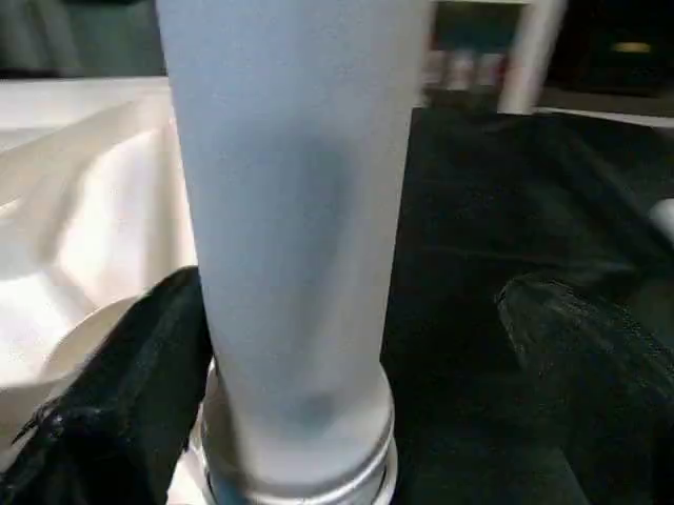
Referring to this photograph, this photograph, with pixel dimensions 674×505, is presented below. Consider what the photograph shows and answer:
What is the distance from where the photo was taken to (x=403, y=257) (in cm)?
29.1

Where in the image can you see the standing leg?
(283, 209)
